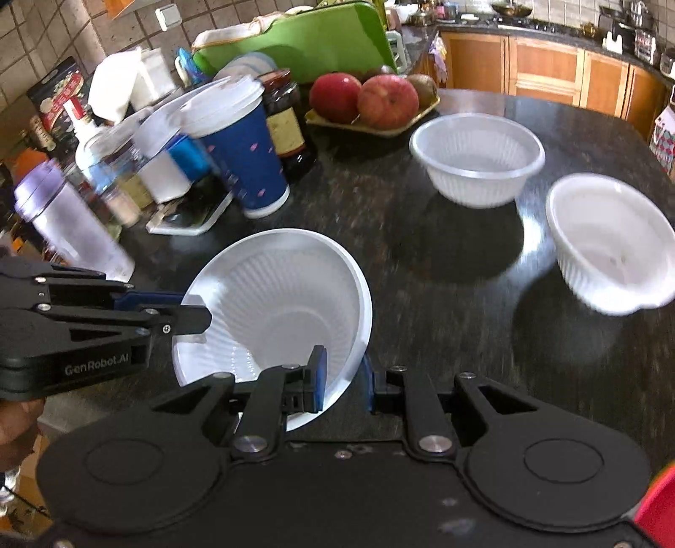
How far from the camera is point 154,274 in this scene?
337mm

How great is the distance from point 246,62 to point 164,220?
0.302 metres

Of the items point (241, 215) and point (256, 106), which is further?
point (241, 215)

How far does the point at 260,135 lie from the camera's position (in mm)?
284

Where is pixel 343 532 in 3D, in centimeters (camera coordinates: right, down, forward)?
(0.0, 3.8, 3.6)

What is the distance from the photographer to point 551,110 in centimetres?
38.5

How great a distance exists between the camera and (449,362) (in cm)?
20.5

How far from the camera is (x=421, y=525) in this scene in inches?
1.44

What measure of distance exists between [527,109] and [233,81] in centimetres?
43.8

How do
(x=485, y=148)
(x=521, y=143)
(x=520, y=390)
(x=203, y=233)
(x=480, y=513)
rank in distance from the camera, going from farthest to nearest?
(x=203, y=233) > (x=485, y=148) > (x=521, y=143) > (x=520, y=390) > (x=480, y=513)

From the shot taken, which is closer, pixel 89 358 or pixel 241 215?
pixel 89 358

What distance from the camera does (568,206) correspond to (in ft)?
0.671

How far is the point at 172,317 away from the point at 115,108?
399 mm

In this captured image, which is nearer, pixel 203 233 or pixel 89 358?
pixel 89 358

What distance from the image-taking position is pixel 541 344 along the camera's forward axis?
19.3cm

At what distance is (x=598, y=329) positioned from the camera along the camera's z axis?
18.4 centimetres

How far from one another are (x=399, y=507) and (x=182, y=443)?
43mm

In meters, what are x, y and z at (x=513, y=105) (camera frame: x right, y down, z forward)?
(0.278, -0.287, 0.409)

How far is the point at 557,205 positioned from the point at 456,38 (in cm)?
236.5

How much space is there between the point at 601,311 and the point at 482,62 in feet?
8.001

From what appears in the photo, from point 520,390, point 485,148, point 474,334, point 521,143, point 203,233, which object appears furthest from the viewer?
point 203,233

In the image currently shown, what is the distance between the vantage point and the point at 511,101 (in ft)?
1.367

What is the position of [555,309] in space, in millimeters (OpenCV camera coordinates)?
(164, 24, 206)
